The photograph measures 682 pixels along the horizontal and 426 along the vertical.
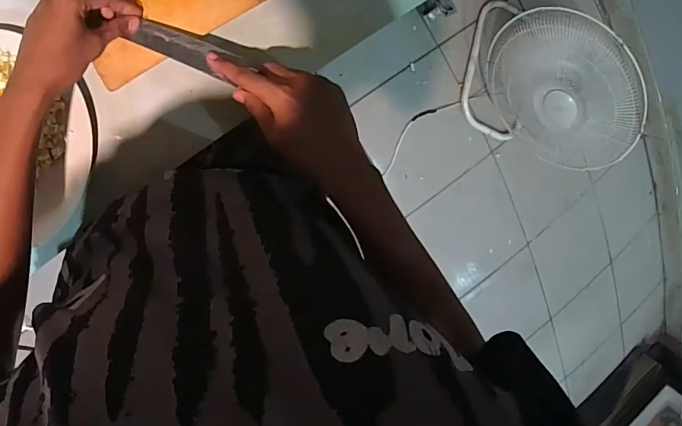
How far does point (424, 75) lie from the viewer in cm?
150.5

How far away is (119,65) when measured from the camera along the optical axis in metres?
0.436

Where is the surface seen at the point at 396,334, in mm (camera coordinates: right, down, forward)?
(32, 63, 253)

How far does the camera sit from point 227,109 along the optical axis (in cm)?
49.3

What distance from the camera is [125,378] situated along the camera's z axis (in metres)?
0.196

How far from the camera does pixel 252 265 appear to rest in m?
0.298

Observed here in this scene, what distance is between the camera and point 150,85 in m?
0.453

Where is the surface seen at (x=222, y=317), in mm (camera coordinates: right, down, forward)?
(-62, 56, 247)

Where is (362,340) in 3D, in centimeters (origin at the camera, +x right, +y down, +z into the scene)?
(1.3, 6.5, 24.3)

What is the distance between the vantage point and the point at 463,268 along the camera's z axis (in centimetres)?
177.3

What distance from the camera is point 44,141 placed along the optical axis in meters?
0.425

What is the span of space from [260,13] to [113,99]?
0.590 feet

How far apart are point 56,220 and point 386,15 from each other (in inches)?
17.19

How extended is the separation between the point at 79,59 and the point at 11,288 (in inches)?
8.48

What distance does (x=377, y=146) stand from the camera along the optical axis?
1.533 m
